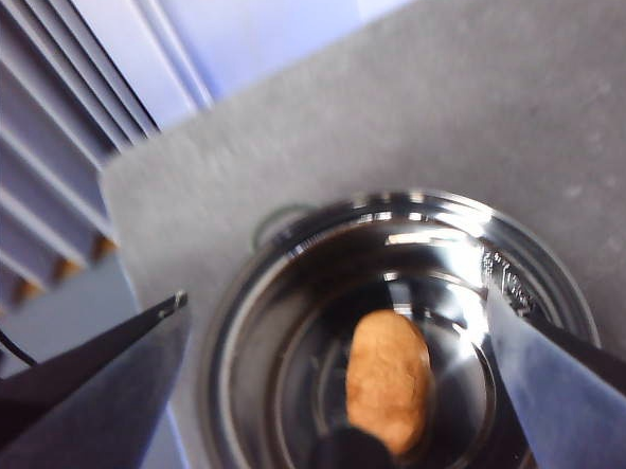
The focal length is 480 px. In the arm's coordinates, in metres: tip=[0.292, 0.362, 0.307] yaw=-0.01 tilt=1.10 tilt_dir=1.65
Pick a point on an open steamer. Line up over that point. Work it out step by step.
Open steamer: at (315, 326)
Going straight down, the gripper lands at: (380, 429)
Error right in the picture ≈ -0.059 m
Error up in the picture ≈ 0.118 m
Picture right, in the arm's axes = (cos(yaw), sin(yaw)) = (cos(-0.01), sin(-0.01)) = (1.000, -0.010)
Picture up, in the arm's axes = (-sin(yaw), cos(yaw)) = (0.010, 1.000)
Move = error right × picture right + error up × picture up = -0.059 × (1.000, -0.010) + 0.118 × (0.010, 1.000) = (-0.058, 0.119) m
Target = tip + move = (0.292, 0.362) + (-0.058, 0.119) = (0.234, 0.481) m
Length of the move = √((-0.058)² + 0.119²) = 0.132 m
Lined up before the move (within 0.02 m)? 0.132 ≥ 0.02, so no
